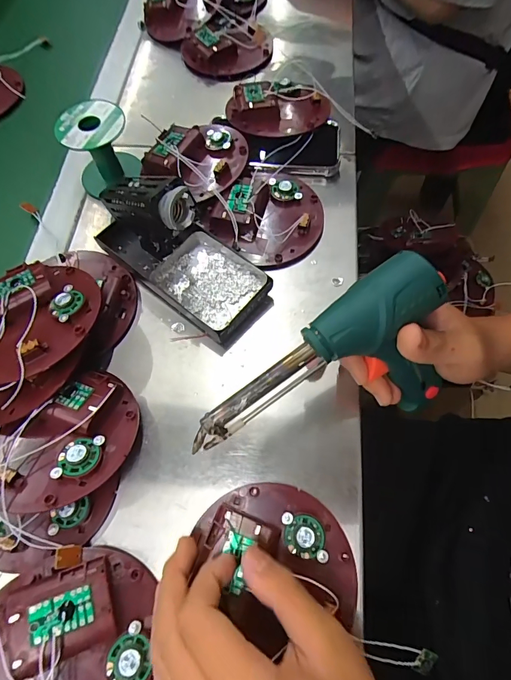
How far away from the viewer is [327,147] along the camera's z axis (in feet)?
1.391

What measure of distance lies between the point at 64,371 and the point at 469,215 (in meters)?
1.082

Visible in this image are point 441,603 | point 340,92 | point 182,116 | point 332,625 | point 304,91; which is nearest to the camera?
point 332,625

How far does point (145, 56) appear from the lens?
0.520 meters

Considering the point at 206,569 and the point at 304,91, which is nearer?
the point at 206,569

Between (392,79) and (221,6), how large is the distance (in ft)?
1.091

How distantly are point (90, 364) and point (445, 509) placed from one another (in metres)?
0.352

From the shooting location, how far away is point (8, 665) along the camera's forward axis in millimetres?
220

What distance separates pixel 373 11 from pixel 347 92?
23.9cm

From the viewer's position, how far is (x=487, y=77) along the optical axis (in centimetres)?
67.7

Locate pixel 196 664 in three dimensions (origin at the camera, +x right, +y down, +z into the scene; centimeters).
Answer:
(-2.9, 15.9, 18.6)

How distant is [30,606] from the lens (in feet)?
0.767

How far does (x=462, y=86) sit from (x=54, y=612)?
0.918 meters

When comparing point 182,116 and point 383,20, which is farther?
point 383,20

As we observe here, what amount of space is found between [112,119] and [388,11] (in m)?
0.530

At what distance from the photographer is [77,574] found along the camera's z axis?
24.9 cm

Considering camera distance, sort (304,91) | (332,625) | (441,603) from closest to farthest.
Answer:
(332,625)
(441,603)
(304,91)

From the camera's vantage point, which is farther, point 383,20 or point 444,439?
point 383,20

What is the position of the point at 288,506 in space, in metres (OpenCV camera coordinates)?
(0.025, 0.125, 0.284)

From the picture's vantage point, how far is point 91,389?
30.1cm

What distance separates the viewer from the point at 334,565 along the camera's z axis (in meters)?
0.264

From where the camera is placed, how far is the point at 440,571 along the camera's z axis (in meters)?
0.337

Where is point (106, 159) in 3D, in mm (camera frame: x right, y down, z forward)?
(-159, -192, 402)
